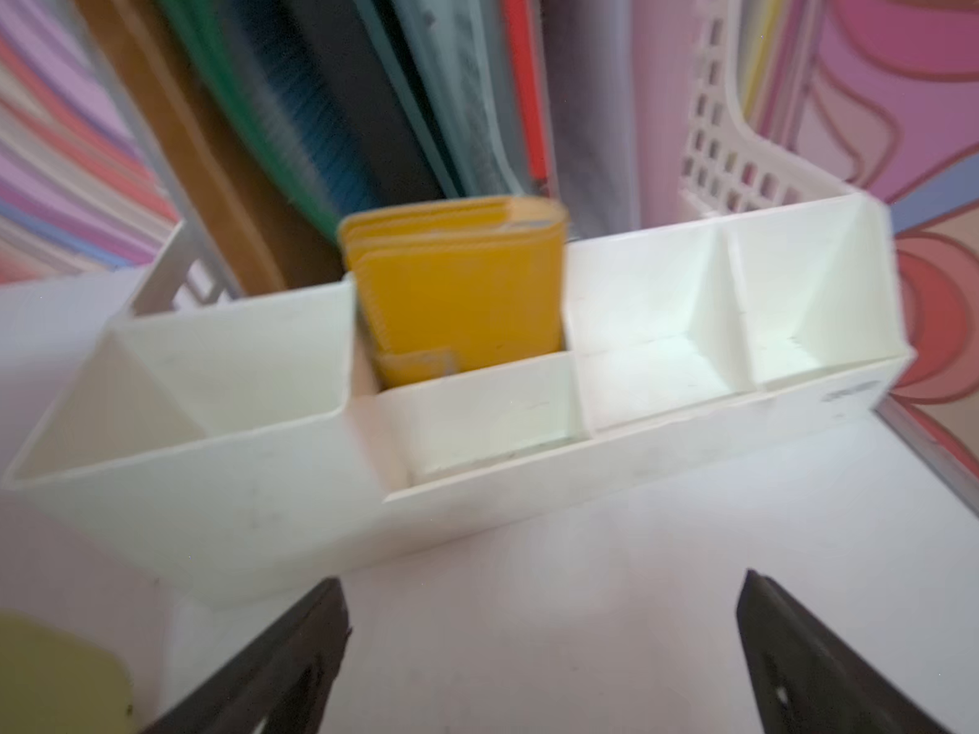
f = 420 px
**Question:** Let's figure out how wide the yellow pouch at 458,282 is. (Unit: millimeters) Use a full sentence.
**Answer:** The real width of the yellow pouch at 458,282 is roughly 71 mm.

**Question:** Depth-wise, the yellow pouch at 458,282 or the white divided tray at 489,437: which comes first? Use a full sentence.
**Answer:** From the camera's viewpoint, the closer of the yellow pouch at 458,282 and the white divided tray at 489,437 is the yellow pouch.

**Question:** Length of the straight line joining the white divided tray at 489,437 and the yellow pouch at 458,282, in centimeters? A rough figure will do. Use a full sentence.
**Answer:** The white divided tray at 489,437 and the yellow pouch at 458,282 are 7 cm apart.

